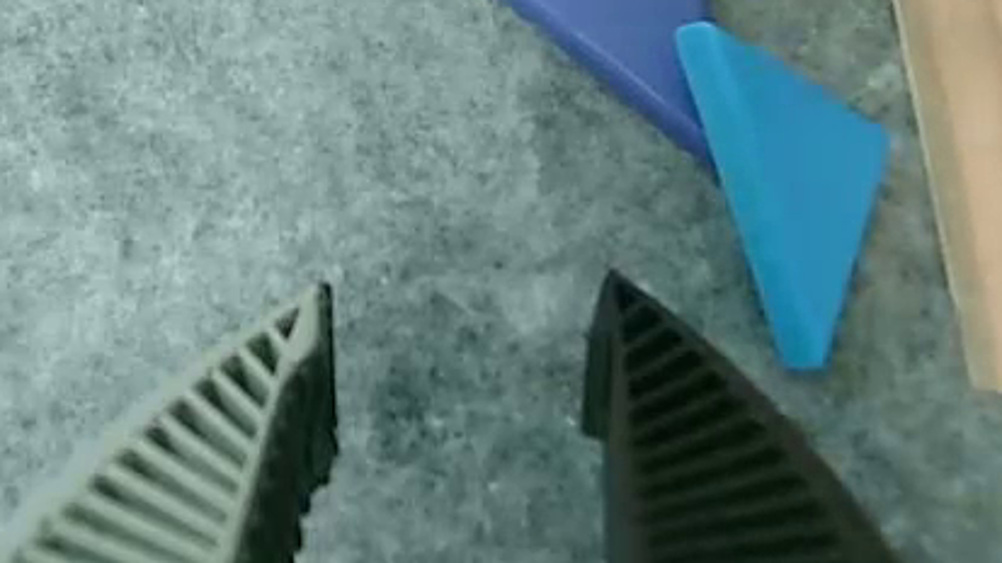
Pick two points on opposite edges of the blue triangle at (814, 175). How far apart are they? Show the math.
Real span ~ 2.3 cm
Endpoints: (729, 204), (887, 151)
Span in pixels = sqrt((887 - 729)**2 + (204 - 151)**2) = 167 px
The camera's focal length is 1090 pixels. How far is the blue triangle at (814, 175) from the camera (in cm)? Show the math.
Distance from the camera = focal length * real span / span in pixels = 1090 * 2.3 / 167 = 15.0 cm
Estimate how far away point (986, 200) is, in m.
0.14
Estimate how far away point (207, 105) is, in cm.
15.3
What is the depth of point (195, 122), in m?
0.15
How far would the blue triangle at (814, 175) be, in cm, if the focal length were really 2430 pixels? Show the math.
Distance from the camera = focal length * real span / span in pixels = 2430 * 2.3 / 167 = 33.5 cm
